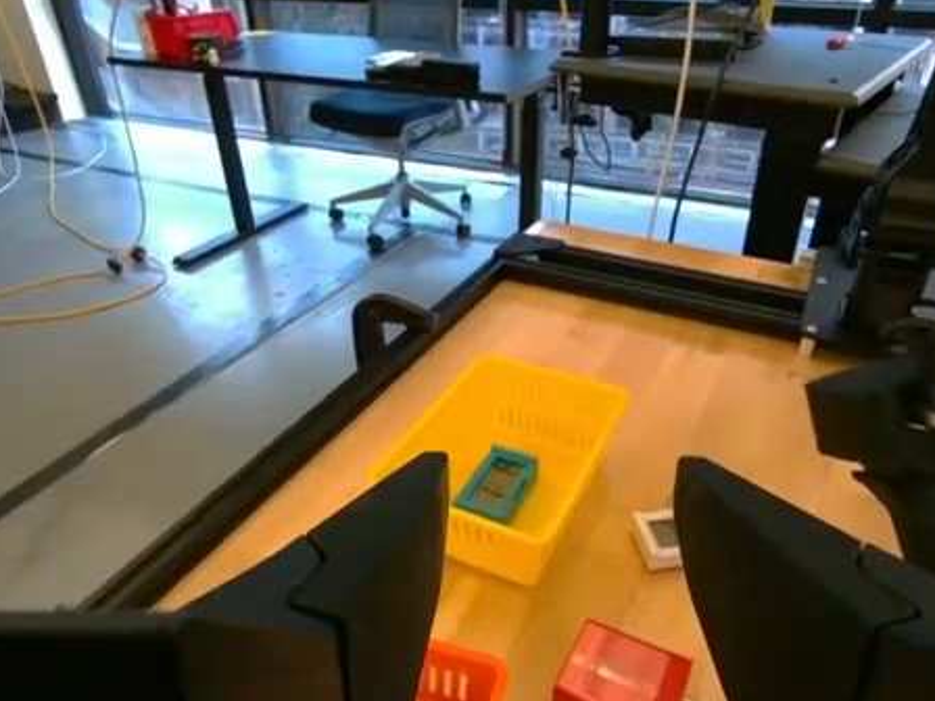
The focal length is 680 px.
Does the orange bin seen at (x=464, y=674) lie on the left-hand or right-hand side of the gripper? Left
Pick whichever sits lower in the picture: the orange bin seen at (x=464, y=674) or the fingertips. The orange bin seen at (x=464, y=674)
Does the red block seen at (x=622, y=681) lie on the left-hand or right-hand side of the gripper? Right
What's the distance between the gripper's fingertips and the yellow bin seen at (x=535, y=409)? Approx. 38.4 centimeters
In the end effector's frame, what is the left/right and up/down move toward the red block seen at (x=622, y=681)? 4.9 centimeters to the right, 19.2 centimeters down
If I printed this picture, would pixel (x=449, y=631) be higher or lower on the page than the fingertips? Lower
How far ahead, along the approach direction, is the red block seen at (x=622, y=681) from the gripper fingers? Approx. 15.0 centimeters
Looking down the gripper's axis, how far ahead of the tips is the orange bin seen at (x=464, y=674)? Approx. 13.3 centimeters
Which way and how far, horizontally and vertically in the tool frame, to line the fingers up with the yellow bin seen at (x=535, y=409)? 1.7 centimeters to the right, 14.3 centimeters down
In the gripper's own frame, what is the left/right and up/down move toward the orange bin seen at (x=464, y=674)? 2.5 centimeters to the left, 17.1 centimeters down
